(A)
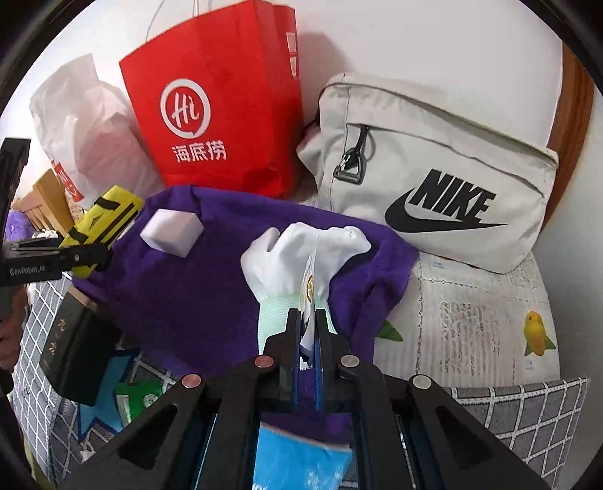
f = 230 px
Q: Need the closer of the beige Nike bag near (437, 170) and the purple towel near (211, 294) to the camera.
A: the beige Nike bag
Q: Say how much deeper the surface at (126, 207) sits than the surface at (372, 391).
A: 114 mm
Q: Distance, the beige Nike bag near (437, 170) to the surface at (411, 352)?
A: 175 mm
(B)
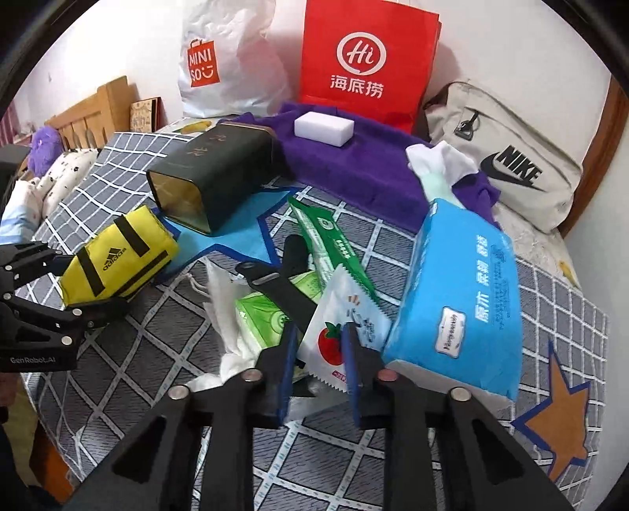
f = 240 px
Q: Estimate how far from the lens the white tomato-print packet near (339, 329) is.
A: 119 mm
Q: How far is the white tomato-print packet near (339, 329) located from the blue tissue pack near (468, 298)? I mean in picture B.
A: 80 mm
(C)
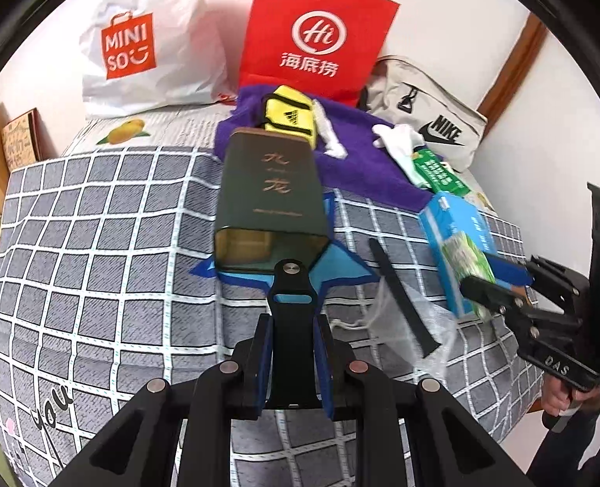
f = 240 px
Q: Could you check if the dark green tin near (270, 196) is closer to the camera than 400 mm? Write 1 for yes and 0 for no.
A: 1
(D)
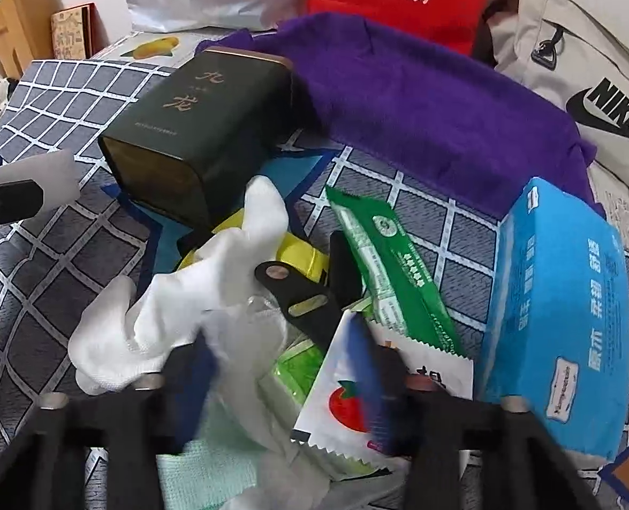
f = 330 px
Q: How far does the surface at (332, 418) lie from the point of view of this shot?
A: 88 mm
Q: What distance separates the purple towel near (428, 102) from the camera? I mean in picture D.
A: 283 mm
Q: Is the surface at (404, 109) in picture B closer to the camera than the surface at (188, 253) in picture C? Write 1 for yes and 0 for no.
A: 0
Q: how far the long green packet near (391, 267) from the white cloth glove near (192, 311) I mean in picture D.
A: 99 mm
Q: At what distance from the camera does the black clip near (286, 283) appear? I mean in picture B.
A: 151 mm
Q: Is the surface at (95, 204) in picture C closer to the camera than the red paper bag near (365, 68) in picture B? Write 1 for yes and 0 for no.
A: 1
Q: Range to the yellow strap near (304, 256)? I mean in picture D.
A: 166 mm
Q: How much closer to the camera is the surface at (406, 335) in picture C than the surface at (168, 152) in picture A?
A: 77 mm
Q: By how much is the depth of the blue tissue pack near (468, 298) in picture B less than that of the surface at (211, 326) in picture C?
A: 33 mm
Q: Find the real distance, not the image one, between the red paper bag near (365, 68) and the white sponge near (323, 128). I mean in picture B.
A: 151 mm
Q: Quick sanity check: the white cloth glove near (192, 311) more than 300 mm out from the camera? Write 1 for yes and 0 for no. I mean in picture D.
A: 0
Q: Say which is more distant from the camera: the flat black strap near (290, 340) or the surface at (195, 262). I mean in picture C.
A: the surface at (195, 262)
